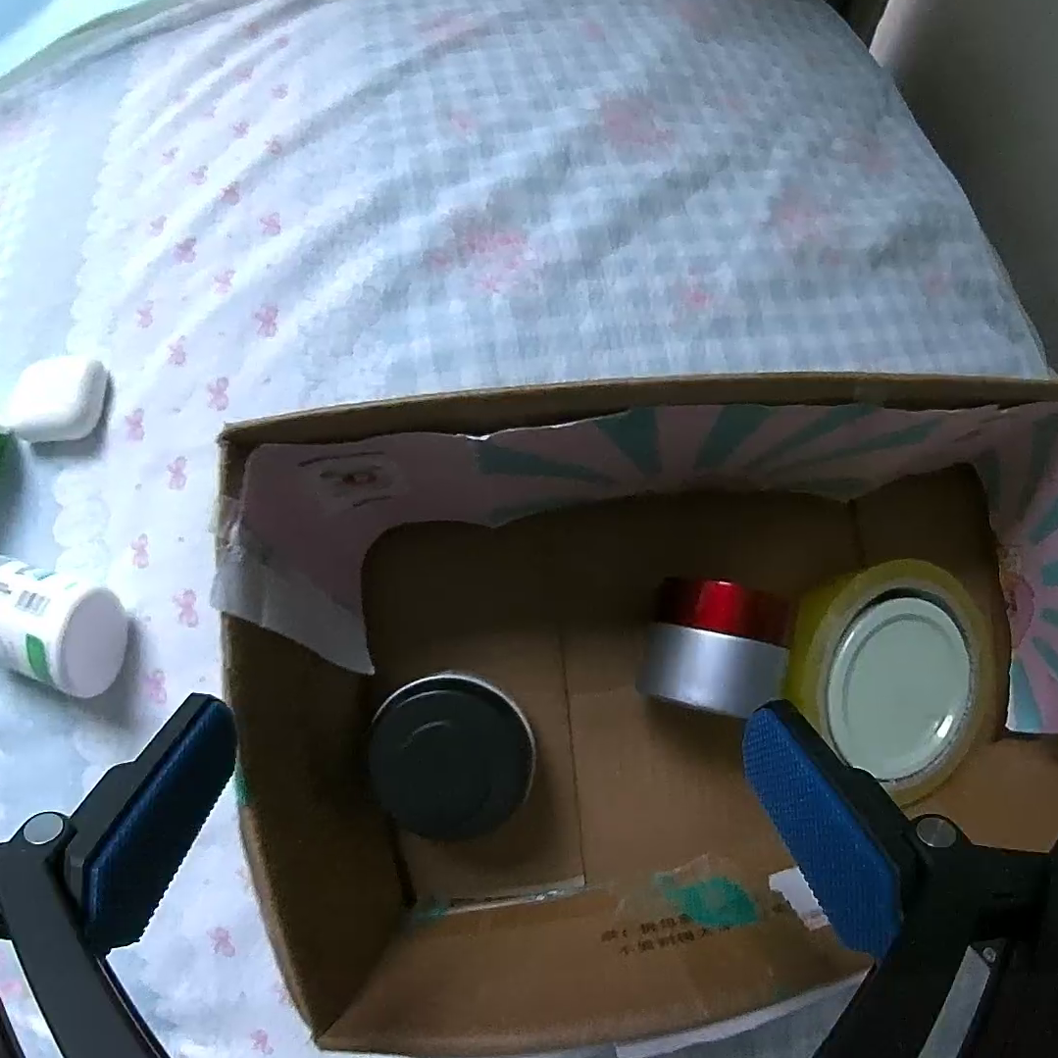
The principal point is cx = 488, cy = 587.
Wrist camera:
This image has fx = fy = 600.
Where is the jar located with respect to the camera? Answer as x, y, z in millimeters, with axes x right, y down, z forward.
Answer: -9, 59, 169
